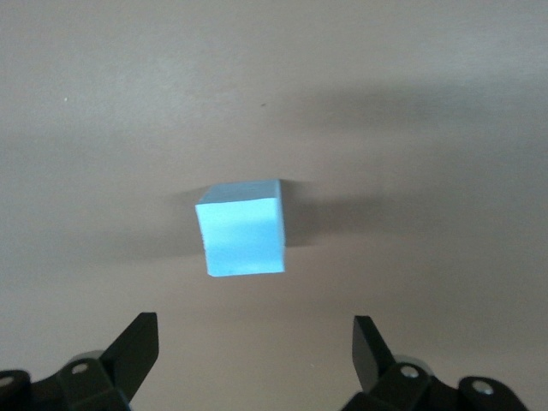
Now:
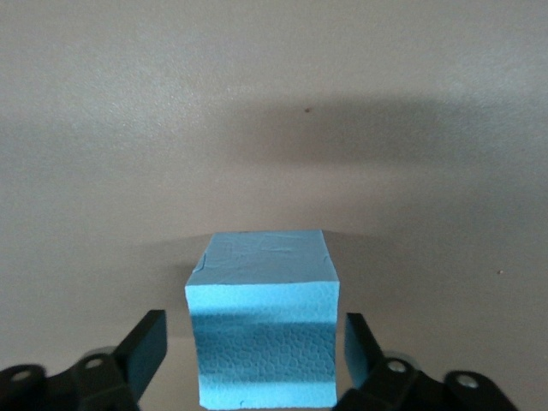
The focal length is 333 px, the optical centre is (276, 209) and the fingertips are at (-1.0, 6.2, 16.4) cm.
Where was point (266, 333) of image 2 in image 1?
[241, 229]
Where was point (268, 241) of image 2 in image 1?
[244, 185]
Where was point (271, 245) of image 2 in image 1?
[245, 187]
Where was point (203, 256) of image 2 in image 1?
[205, 194]
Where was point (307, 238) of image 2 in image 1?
[268, 183]
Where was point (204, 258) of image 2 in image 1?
[206, 194]
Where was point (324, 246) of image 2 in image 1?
[276, 186]
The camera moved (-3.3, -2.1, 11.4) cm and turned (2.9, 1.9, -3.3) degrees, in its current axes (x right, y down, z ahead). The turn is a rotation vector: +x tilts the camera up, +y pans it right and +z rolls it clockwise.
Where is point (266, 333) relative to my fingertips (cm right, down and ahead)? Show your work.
Same point in image 1: (241, 229)
Lens distortion: small
Corrected for the turn = (241, 229) rotated by (-2.9, -1.9, 3.3) degrees = (228, 244)
Shift in y = 244 - 333 = -89 px
Pixels from centre = 244 - 209 = 35 px
Depth = (focal length × move down - pixels from centre × move ahead) / shift = (333 × (-2.1) - 35 × 11.4) / (-89) = (-699.3 - 399) / (-89) = -1098.3 / (-89) = 12.3 cm
Right of the camera = (x - centre x) × depth / focal length = (266 - 276) × 12.3 / 333 = -0.4 cm
Down from the camera = (y - centre y) × depth / focal length = (333 - 209) × 12.3 / 333 = 4.6 cm
From the fingertips = (right, down, depth) - fingertips = (-0.4, 4.6, 12.3) - (-1.0, 6.2, 16.4) = (0.6, -1.6, -4.1) cm
Between the fingers? no
